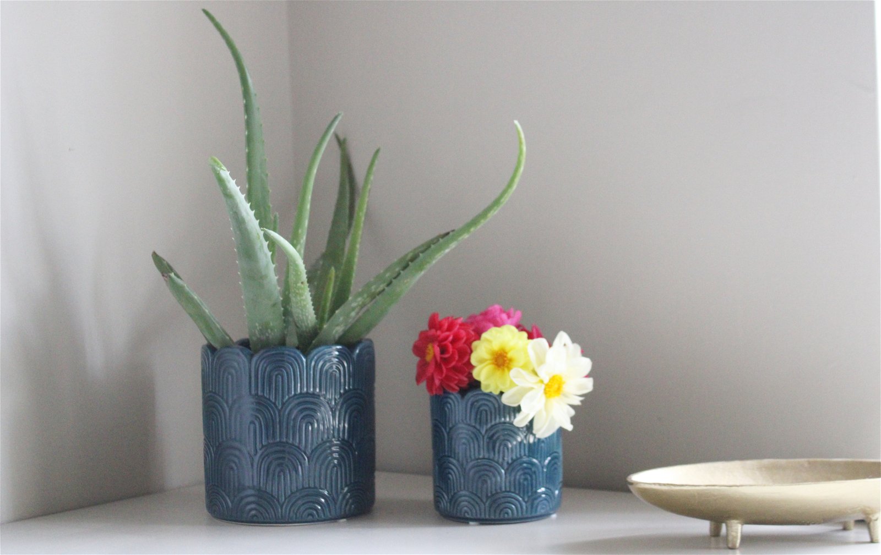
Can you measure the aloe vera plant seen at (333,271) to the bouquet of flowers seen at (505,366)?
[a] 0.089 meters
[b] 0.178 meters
[b] 0.178 meters
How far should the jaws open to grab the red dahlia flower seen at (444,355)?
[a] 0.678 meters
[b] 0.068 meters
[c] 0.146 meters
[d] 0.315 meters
[b] 0.068 meters
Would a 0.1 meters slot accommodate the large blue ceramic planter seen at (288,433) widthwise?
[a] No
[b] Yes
[a] No
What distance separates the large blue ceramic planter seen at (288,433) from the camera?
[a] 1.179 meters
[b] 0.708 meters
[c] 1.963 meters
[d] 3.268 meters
[a] 1.179 meters
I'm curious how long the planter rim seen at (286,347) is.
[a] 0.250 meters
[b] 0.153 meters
[b] 0.153 meters
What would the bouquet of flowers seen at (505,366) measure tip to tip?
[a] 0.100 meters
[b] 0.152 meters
[b] 0.152 meters
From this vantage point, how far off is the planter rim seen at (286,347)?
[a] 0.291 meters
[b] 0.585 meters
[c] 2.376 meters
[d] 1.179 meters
[d] 1.179 meters
